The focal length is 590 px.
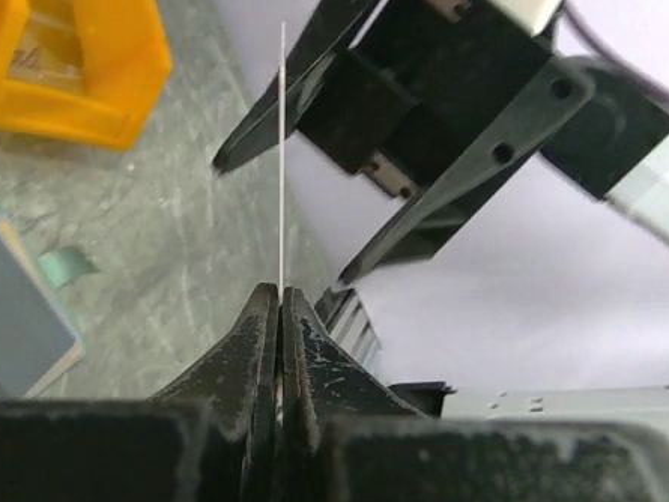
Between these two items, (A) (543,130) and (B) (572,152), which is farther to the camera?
(B) (572,152)

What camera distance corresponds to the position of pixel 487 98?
24.8cm

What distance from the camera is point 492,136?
0.23 meters

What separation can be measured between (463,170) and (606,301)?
1.714 feet

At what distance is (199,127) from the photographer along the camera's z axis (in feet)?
1.76

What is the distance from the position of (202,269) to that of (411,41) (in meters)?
0.29

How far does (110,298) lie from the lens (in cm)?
38.0

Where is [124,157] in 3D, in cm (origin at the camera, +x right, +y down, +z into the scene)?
(-15.9, -7.1, 43.1)

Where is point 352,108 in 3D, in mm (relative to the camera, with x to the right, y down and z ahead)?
(8, -65, 270)

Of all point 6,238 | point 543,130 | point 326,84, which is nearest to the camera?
point 543,130

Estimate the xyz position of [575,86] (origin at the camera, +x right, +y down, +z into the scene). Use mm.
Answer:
(92, -64, 231)

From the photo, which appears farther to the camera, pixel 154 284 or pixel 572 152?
pixel 154 284

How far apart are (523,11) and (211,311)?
0.33 m

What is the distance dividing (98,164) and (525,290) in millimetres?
504

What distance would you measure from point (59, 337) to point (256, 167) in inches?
13.45

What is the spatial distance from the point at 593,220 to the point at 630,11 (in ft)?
0.69

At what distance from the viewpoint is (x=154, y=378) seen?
0.40 meters

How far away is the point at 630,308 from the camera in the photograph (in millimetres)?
678

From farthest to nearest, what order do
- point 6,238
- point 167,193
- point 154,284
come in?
point 167,193 > point 154,284 > point 6,238

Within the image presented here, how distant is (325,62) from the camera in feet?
0.81

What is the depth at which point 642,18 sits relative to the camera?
1.863ft

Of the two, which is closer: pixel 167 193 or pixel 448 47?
pixel 448 47

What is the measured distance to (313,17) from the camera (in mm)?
239
